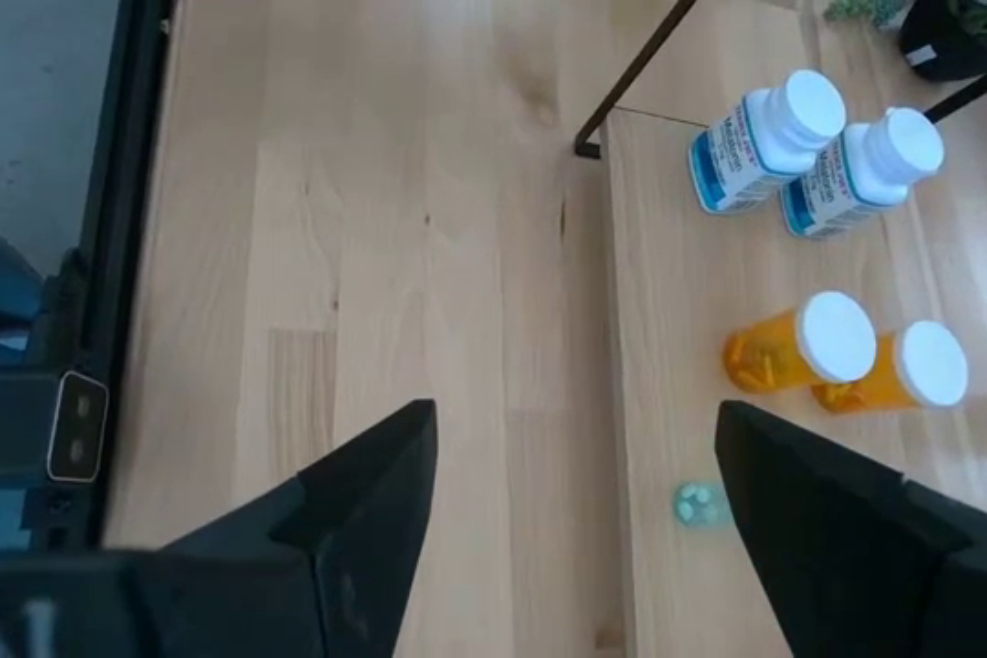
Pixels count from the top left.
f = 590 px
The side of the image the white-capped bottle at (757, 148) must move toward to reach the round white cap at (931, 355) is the right.
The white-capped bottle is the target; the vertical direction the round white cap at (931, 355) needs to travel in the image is up.
